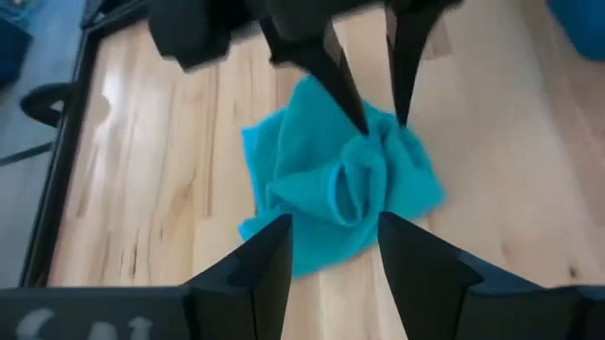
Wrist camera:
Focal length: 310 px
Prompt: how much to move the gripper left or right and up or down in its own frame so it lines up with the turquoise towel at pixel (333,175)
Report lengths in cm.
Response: right: 0.9 centimetres and down: 2.1 centimetres

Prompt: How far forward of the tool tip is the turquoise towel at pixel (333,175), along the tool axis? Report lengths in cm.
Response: 11.0 centimetres

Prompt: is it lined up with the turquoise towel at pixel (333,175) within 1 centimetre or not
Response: no

